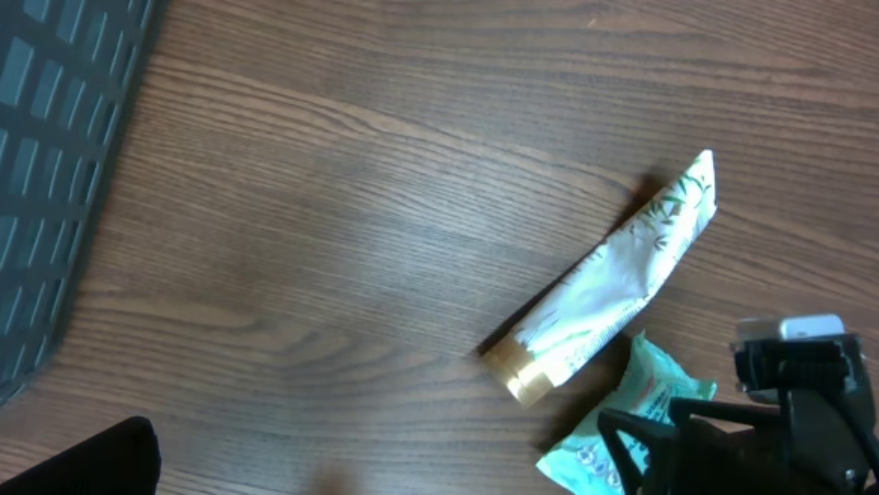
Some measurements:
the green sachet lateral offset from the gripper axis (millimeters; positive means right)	120
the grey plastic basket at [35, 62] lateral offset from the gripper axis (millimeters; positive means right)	-164
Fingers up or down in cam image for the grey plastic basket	up
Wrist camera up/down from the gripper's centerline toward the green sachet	down
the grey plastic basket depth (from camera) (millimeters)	214
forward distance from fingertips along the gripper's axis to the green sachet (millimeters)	183
